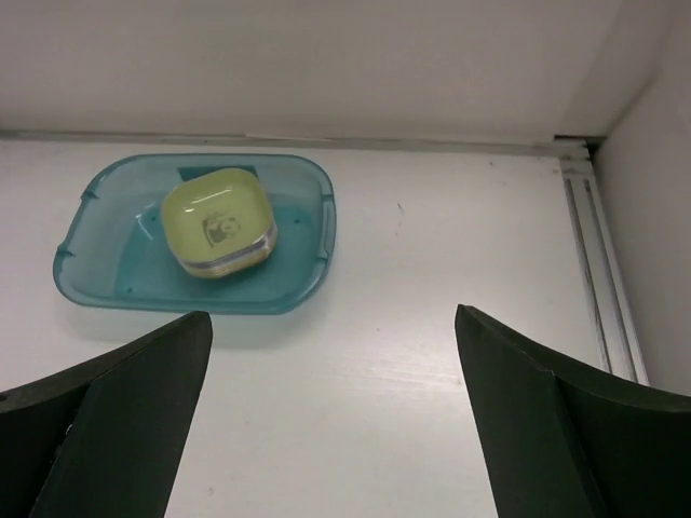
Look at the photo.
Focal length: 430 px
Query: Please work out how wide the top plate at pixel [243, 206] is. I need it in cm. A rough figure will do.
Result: 15 cm
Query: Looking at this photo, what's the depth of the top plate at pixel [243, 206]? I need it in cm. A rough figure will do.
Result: 61 cm
